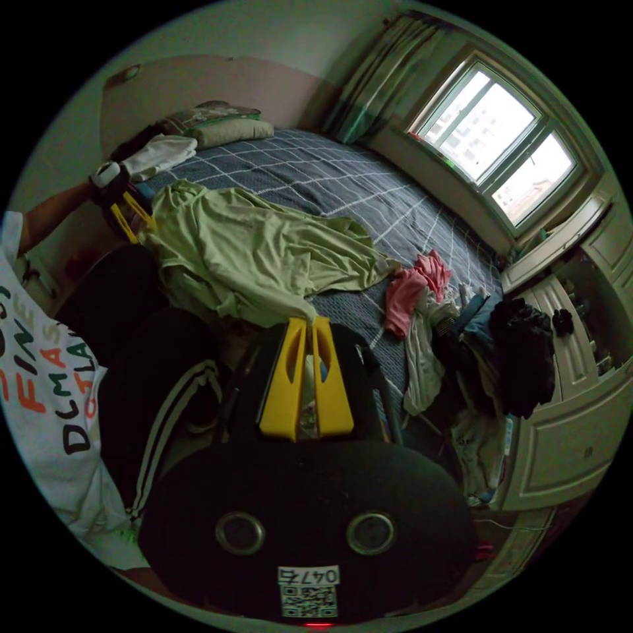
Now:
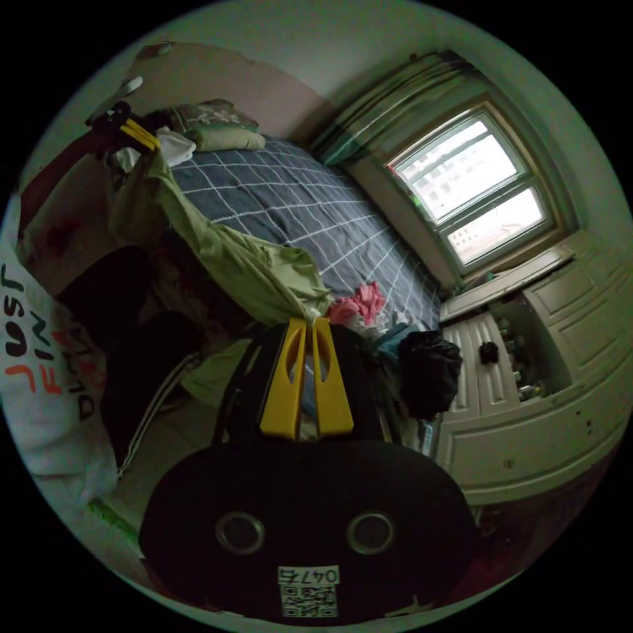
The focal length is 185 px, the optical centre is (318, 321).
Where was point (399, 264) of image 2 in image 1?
[450, 233]
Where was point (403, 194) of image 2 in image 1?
[434, 158]
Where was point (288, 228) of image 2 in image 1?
[320, 200]
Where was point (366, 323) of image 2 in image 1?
[437, 299]
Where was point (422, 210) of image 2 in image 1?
[459, 171]
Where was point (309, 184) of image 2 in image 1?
[333, 160]
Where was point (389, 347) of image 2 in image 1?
[478, 326]
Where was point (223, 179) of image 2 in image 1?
[234, 164]
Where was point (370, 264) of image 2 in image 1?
[421, 234]
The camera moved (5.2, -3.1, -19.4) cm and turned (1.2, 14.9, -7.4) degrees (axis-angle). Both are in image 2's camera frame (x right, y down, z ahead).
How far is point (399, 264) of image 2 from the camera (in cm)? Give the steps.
In image 1: (450, 233)
Lens distortion: too large to triangulate
Estimated depth ≈ 191.0 cm
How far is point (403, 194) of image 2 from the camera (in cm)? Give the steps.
In image 1: (434, 158)
Lens distortion: too large to triangulate
Estimated depth ≈ 189.9 cm
